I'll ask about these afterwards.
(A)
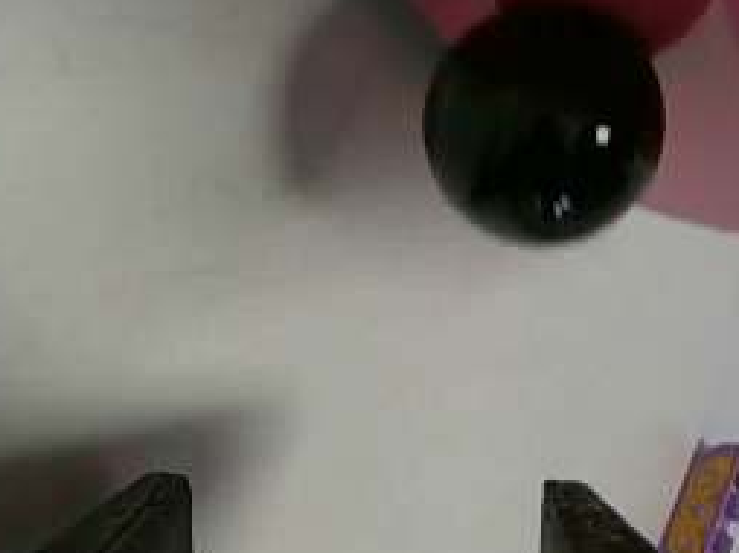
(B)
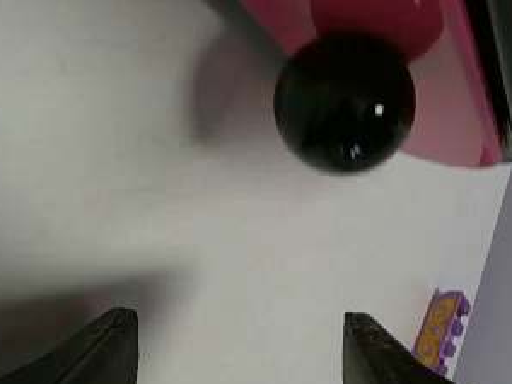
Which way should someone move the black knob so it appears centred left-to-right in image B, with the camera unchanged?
left
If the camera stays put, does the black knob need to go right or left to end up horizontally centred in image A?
left
